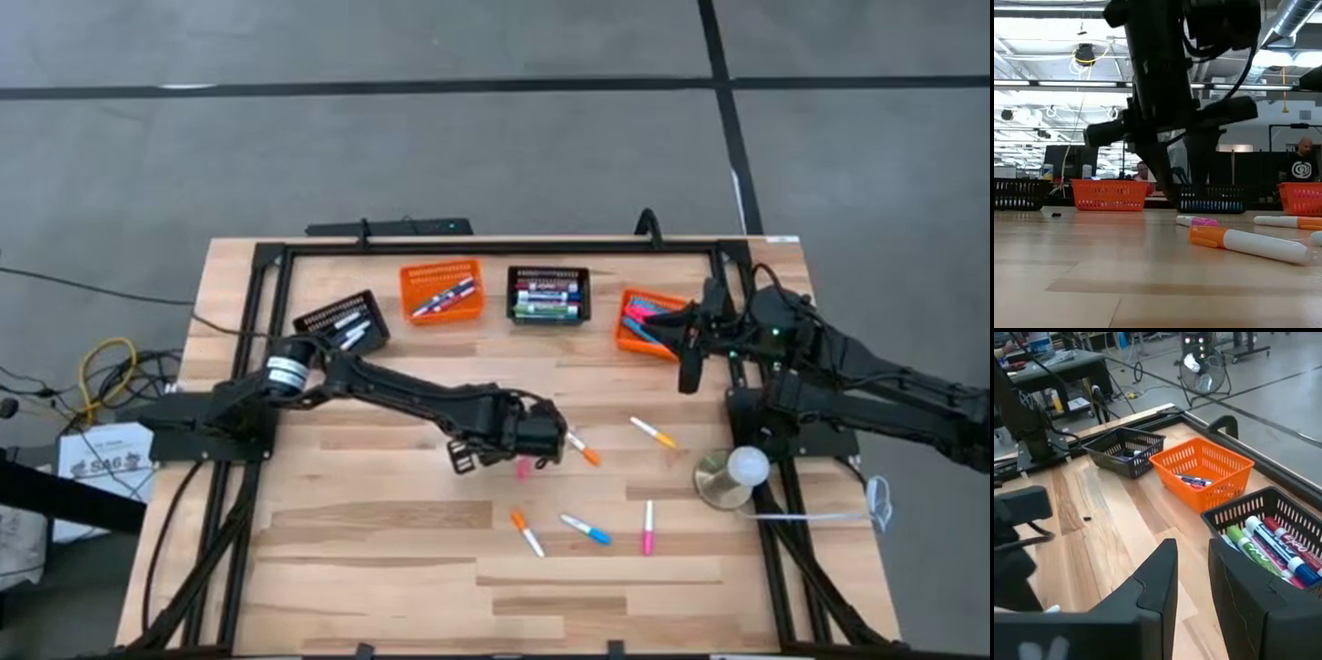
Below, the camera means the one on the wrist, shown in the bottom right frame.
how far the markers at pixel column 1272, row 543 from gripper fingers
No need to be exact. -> About 27 centimeters
